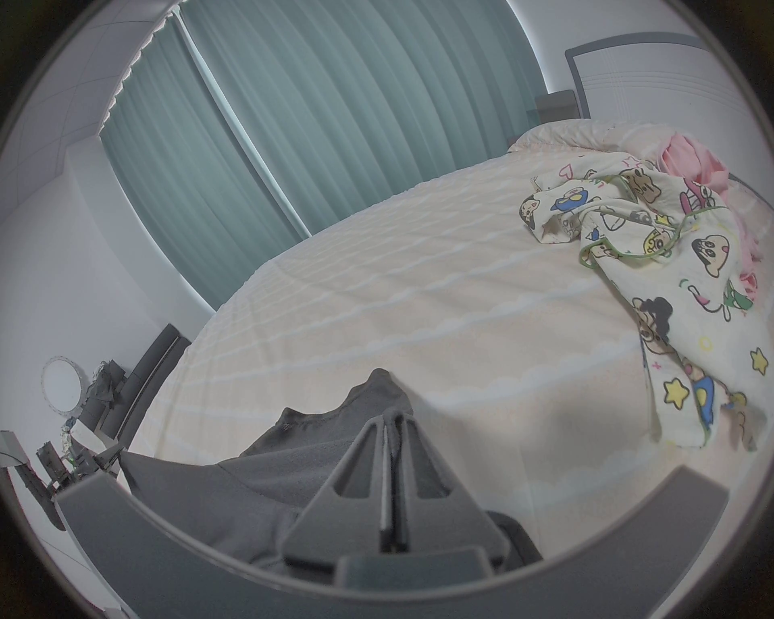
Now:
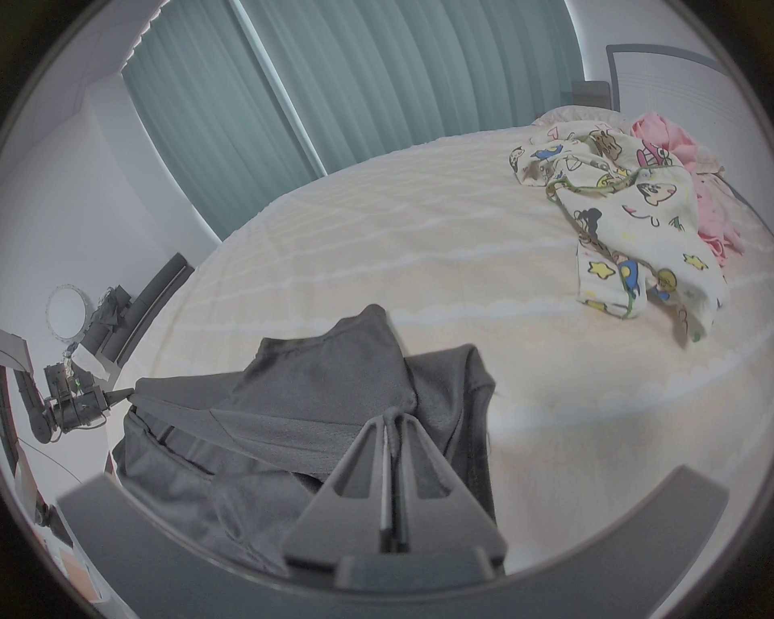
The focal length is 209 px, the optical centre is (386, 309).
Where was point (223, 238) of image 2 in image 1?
[214, 307]
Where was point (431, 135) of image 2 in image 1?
[408, 180]
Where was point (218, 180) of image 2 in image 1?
[202, 247]
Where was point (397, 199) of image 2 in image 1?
[394, 280]
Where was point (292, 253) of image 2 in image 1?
[280, 362]
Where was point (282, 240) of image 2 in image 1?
[267, 334]
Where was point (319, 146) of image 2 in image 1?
[298, 206]
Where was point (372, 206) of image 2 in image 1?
[365, 291]
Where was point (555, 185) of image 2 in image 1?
[593, 250]
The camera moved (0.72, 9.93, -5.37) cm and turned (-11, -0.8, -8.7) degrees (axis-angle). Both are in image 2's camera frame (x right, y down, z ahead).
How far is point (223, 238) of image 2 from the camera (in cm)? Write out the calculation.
Same point in image 1: (214, 307)
Lens distortion: too large to triangulate
Depth ~ 189.8 cm
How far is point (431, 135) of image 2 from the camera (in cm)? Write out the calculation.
Same point in image 1: (408, 180)
Lens distortion: too large to triangulate
Depth ~ 101.4 cm
